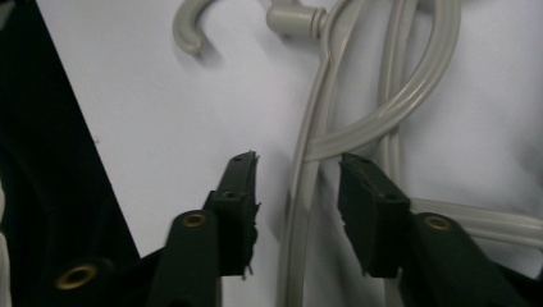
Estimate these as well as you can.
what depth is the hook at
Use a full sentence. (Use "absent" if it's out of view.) Measured from the camera, the hook is 14.7 cm away.
